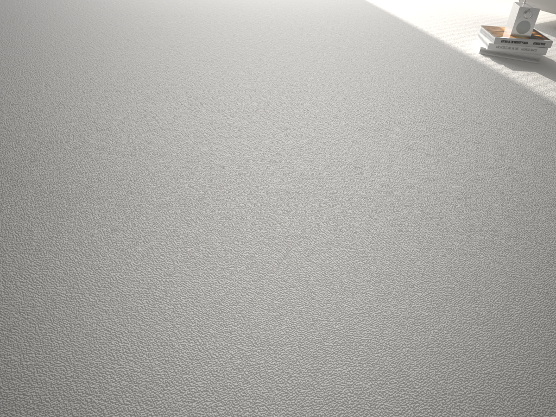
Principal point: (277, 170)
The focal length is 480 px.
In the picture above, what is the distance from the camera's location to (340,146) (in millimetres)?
1422

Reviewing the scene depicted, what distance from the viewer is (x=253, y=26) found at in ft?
7.81

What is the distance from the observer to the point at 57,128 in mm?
1403

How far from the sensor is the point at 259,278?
3.12 feet

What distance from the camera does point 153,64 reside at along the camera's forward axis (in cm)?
187

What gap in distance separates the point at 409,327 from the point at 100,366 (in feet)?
1.76

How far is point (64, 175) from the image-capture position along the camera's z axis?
3.95 ft

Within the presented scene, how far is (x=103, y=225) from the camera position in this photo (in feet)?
3.47

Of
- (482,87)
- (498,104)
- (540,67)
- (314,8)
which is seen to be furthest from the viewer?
(314,8)

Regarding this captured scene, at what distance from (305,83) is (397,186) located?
69 cm

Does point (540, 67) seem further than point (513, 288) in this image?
Yes

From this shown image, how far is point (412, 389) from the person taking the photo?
0.77 meters

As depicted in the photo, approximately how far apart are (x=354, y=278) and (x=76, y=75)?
4.24 ft

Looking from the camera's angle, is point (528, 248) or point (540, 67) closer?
point (528, 248)

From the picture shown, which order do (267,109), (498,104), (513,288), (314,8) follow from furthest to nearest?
(314,8) > (498,104) > (267,109) > (513,288)

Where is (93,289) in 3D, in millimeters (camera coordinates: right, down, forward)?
(-347, 224, 901)

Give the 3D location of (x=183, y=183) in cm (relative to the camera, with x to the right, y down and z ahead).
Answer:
(-24, 3, 121)

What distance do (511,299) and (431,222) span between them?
0.25 meters

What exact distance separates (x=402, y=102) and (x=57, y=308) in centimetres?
129

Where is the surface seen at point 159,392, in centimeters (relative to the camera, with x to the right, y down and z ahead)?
(-18, 34, 74)

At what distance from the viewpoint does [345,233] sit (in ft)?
3.56

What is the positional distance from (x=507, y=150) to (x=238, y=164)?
2.71ft

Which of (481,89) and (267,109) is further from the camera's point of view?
(481,89)
